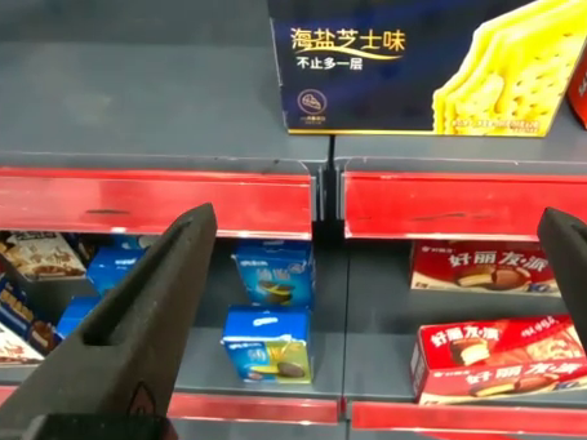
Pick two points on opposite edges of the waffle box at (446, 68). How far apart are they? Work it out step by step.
True span ≈ 15.7 cm
Edge pixels: (278, 68), (573, 68)
Span in pixels = 573 - 278 = 295 px
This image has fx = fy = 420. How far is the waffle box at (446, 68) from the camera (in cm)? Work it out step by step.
Depth = focal length · true span / span in pixels = 420 · 15.7 / 295 = 22.4 cm
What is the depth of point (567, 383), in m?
0.51
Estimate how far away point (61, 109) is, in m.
0.28
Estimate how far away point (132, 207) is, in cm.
25.3
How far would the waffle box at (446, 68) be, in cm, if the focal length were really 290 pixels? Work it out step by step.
Depth = focal length · true span / span in pixels = 290 · 15.7 / 295 = 15.4 cm
